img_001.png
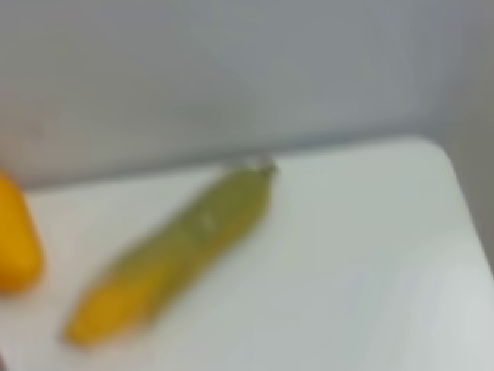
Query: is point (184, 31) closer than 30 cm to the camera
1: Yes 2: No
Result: 2
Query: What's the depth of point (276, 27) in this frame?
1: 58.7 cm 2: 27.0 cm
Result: 1
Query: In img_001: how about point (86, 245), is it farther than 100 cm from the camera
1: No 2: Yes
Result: 1
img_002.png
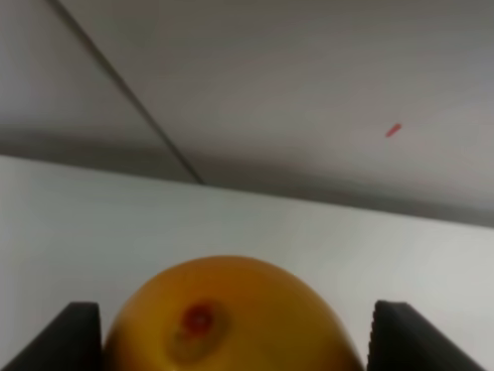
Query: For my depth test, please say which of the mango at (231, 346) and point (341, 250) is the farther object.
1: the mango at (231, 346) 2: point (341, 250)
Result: 2
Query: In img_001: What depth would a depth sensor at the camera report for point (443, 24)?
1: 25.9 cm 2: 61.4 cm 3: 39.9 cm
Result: 2
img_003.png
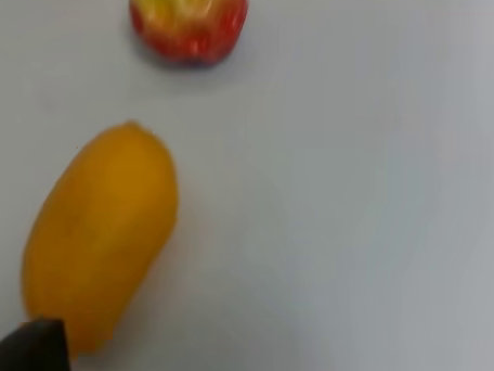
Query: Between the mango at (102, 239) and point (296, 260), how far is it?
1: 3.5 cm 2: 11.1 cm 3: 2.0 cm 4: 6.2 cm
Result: 2
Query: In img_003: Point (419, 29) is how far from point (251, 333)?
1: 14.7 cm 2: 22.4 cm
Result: 2
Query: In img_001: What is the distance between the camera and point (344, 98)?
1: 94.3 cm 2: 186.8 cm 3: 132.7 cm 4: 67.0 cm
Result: 4
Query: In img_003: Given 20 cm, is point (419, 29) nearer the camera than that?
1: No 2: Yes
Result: 1
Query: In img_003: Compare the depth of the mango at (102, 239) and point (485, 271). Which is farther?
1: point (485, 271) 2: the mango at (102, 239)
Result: 1
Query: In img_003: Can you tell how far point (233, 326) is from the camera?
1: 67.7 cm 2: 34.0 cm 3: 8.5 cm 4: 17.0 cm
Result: 2
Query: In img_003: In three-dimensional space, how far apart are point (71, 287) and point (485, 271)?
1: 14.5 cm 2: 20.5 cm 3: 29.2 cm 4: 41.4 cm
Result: 2
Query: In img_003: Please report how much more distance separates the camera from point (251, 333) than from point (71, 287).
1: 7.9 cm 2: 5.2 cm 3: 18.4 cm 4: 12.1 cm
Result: 2
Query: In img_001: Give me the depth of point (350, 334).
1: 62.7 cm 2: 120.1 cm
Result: 1
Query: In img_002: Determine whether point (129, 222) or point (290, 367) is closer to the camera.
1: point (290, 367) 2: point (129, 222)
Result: 1
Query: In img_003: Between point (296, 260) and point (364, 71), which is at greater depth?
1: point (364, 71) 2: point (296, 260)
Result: 1
